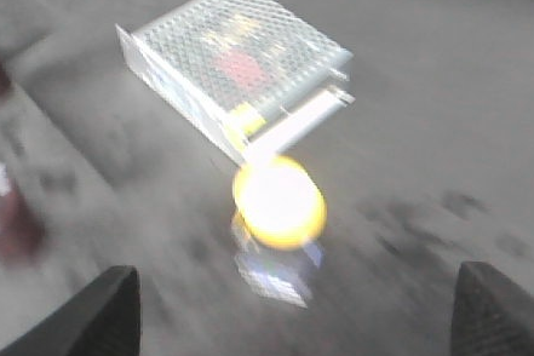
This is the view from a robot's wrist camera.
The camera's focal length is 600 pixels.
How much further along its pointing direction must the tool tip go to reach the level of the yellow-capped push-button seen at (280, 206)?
about 0.153 m
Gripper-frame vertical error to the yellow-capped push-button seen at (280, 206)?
0.051 m down
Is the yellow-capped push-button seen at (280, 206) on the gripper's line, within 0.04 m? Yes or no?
no
